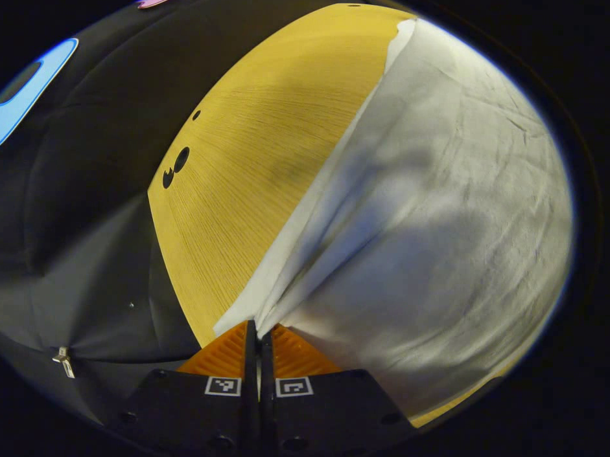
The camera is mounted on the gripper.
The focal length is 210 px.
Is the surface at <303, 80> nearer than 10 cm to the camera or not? no
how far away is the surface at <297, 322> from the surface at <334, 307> 3.0 cm
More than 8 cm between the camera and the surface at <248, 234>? yes
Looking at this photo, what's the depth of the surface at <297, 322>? 13.1 cm
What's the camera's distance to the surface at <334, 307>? 12.4 cm
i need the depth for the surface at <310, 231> 13.9 cm
